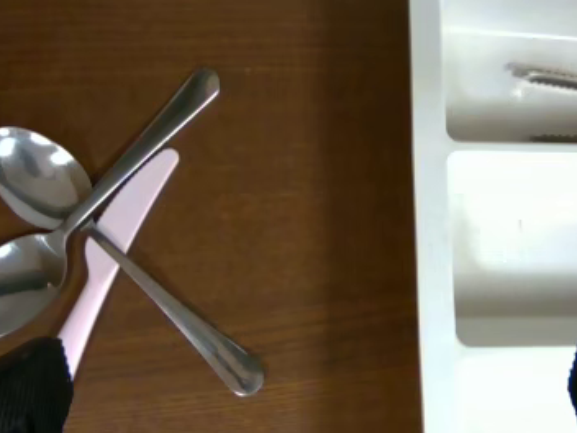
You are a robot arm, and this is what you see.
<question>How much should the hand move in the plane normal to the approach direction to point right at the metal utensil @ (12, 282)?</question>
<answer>15.9 cm left, 9.5 cm down</answer>
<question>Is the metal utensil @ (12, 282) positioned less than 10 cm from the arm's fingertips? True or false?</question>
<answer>false</answer>
